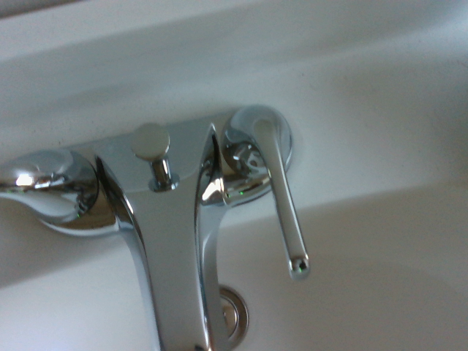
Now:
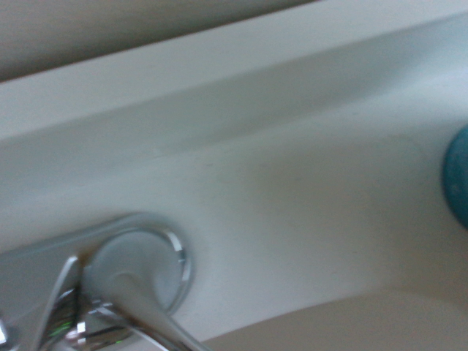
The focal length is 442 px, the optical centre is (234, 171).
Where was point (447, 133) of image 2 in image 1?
out of view
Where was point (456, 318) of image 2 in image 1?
out of view
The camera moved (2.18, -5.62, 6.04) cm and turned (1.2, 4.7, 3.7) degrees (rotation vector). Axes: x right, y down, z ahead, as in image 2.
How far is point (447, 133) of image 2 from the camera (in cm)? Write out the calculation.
Same point in image 1: out of view, so can't triangulate
Depth ≈ 23.4 cm
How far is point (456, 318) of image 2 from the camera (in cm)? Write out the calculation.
Same point in image 1: out of view, so can't triangulate
Depth ≈ 21.8 cm
